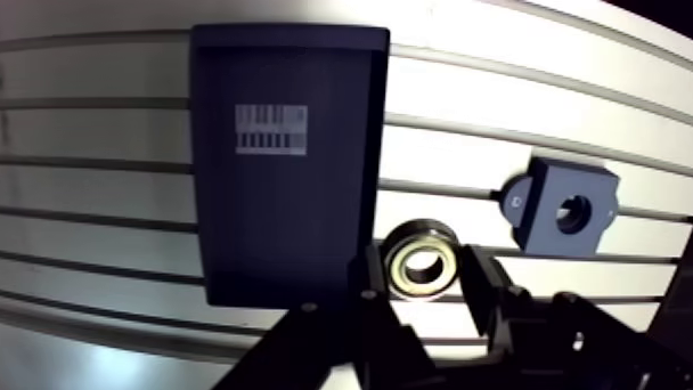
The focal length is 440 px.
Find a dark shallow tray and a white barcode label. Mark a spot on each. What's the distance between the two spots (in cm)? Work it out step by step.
Dark shallow tray: pixel (288, 160), depth ≈ 30.9 cm
White barcode label: pixel (271, 129), depth ≈ 29.8 cm
Difference across the image ≈ 2.3 cm
Depth difference = 30.9 - 29.8 = 1.1 cm
Distance = sqrt(difference across the image^2 + depth difference^2) = sqrt(2.3^2 + 1.1^2) = 2.5 cm
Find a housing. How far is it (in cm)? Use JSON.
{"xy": [564, 211], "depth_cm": 34.3}
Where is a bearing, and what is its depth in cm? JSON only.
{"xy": [424, 261], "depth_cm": 17.8}
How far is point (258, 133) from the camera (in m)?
0.299
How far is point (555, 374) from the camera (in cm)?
8.7
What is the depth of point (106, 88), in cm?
28.2
